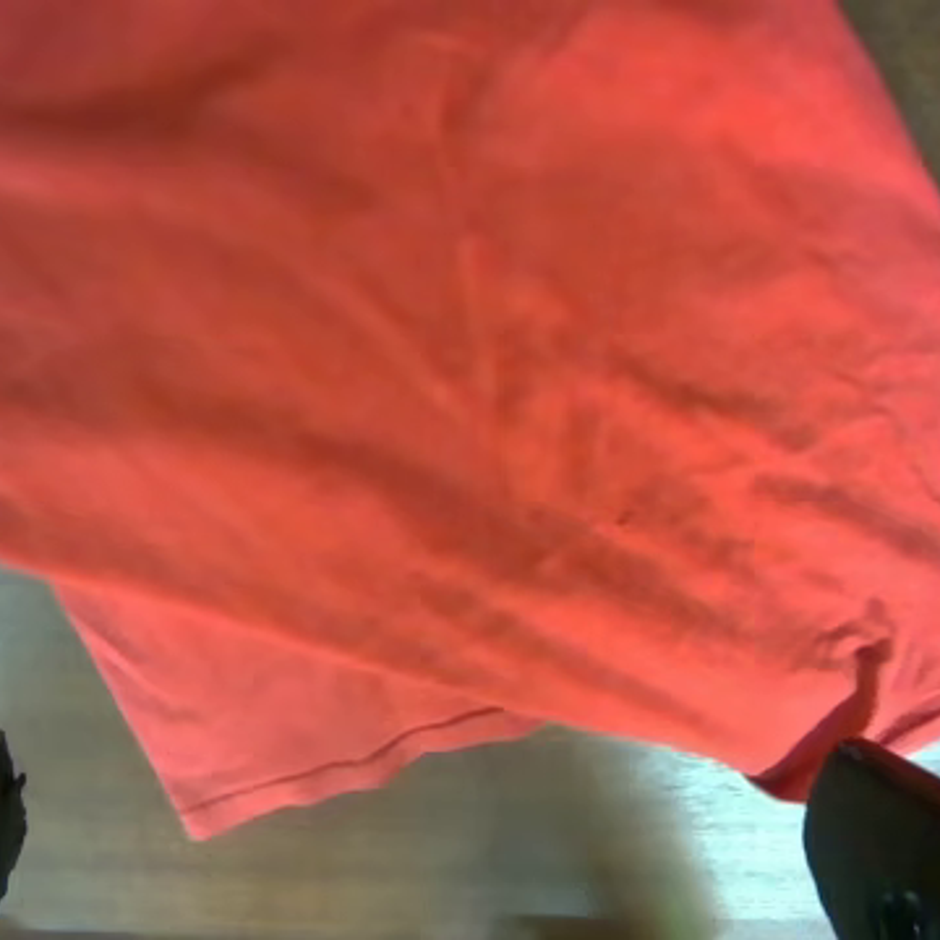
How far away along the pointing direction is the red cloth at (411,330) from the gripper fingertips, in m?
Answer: 0.248
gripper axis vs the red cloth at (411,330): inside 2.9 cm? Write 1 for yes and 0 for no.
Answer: 1
